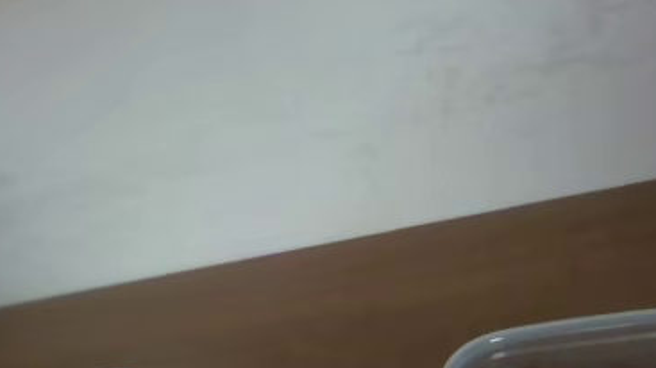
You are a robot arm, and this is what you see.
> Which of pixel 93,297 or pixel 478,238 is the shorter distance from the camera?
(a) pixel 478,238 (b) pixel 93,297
(a)
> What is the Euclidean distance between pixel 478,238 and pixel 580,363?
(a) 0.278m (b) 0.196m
(a)
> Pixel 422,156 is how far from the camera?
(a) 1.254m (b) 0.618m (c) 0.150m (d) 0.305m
(b)
